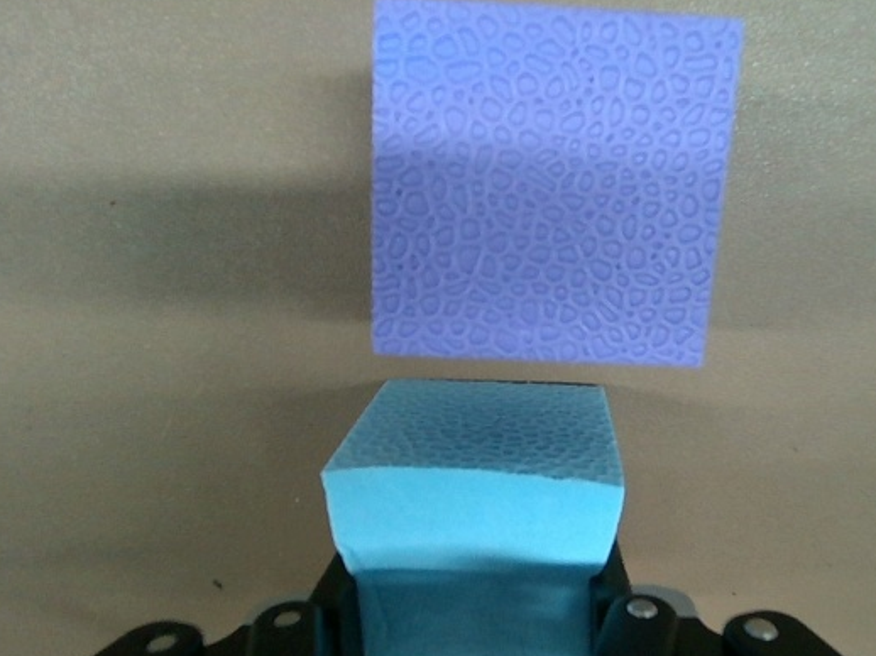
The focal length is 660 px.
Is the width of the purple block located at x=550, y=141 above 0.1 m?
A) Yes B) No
B) No
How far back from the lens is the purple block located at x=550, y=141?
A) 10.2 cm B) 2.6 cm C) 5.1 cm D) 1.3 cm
A) 10.2 cm
